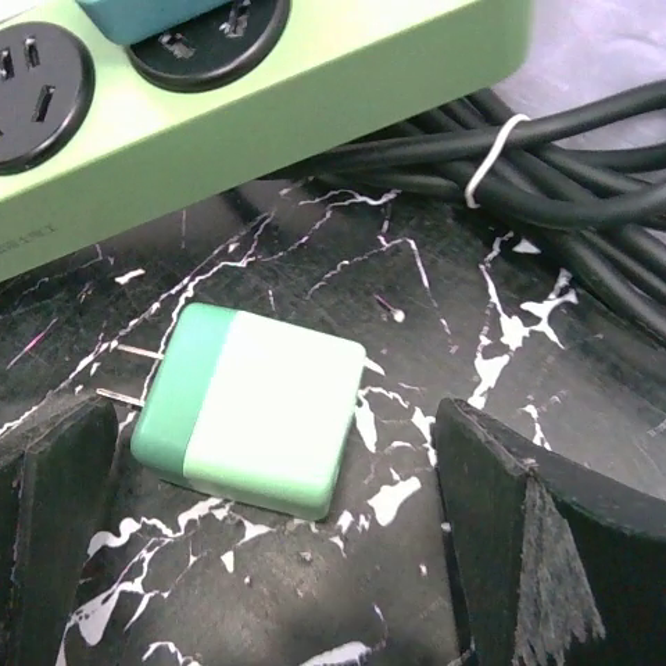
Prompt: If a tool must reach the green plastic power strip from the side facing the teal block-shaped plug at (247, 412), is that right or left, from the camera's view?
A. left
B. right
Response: A

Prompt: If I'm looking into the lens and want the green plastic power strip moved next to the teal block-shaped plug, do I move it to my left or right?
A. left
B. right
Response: B

